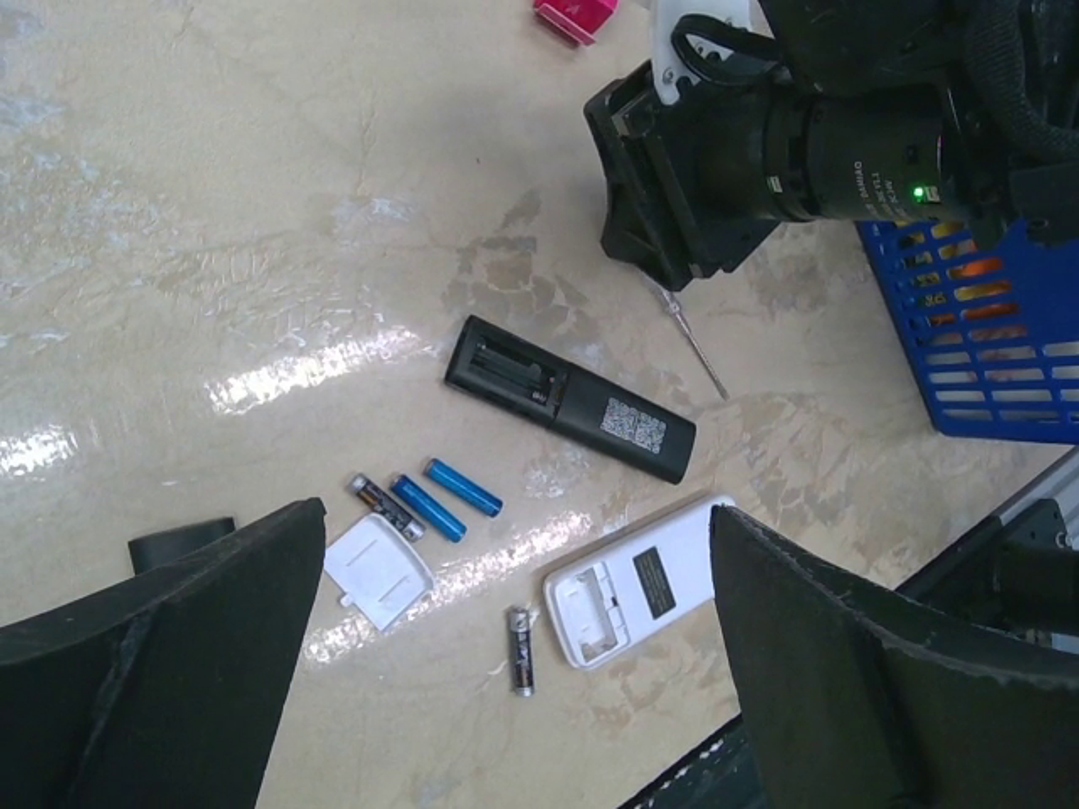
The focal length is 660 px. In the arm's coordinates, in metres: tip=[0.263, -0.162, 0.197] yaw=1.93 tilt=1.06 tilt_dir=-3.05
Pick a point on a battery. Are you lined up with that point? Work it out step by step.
Battery: pixel (361, 487)
Going straight down, the gripper lands at: (366, 515)
Gap right in the picture ≈ -0.003 m
Gap up in the picture ≈ 0.012 m
Picture right, in the arm's axes = (cos(yaw), sin(yaw)) = (cos(1.93), sin(1.93)) = (-0.352, 0.936)
Picture up, in the arm's axes = (-sin(yaw), cos(yaw)) = (-0.936, -0.352)
Move = gap right × picture right + gap up × picture up = -0.003 × (-0.352, 0.936) + 0.012 × (-0.936, -0.352) = (-0.010, -0.007) m
New position = tip + move = (0.263, -0.162) + (-0.010, -0.007) = (0.253, -0.169) m
Length of the move = √((-0.010)² + (-0.007)²) = 0.012 m
Lined up (within 0.02 m)? 0.012 < 0.02, so yes
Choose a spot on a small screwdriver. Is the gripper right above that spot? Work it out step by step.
Small screwdriver: pixel (671, 307)
Going straight down, the gripper lands at: (366, 515)
Gap right in the picture ≈ 0.180 m
Gap up in the picture ≈ 0.128 m
Picture right, in the arm's axes = (cos(yaw), sin(yaw)) = (cos(1.93), sin(1.93)) = (-0.352, 0.936)
Picture up, in the arm's axes = (-sin(yaw), cos(yaw)) = (-0.936, -0.352)
Move = gap right × picture right + gap up × picture up = 0.180 × (-0.352, 0.936) + 0.128 × (-0.936, -0.352) = (-0.183, 0.123) m
New position = tip + move = (0.263, -0.162) + (-0.183, 0.123) = (0.080, -0.039) m
Length of the move = √((-0.183)² + 0.123²) = 0.220 m
Lined up (within 0.02 m)? 0.220 ≥ 0.02, so no
